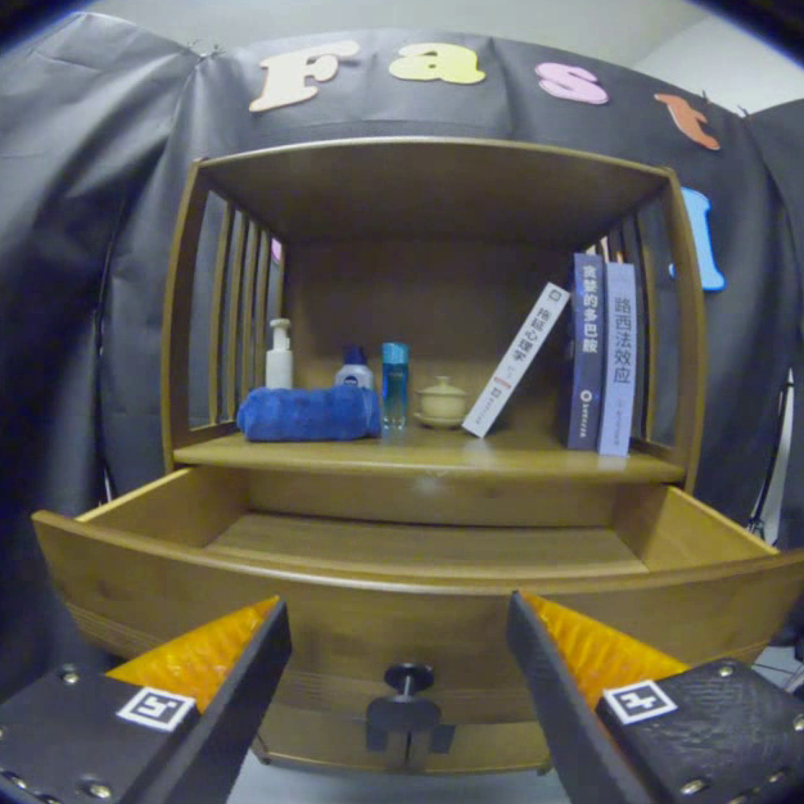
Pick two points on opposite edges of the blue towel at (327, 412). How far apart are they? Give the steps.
Actual size ~ 16.5 cm
Edge pixels: (236, 416), (379, 411)
Apparent size = sqrt((379 - 236)**2 + (416 - 411)**2) = 143 px
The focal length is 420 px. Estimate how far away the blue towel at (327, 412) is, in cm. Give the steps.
Depth = focal length * actual size / apparent size = 420 * 16.5 / 143 = 48.5 cm
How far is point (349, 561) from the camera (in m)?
0.40
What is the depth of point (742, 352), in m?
0.69
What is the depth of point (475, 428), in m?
0.54
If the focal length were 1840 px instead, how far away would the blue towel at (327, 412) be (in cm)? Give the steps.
Depth = focal length * actual size / apparent size = 1840 * 16.5 / 143 = 212.3 cm
